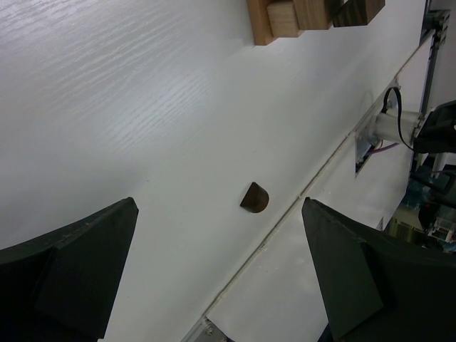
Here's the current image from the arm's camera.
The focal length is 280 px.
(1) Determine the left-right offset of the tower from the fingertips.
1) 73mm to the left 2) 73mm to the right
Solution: 2
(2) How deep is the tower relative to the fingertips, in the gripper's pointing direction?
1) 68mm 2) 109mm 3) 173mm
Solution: 3
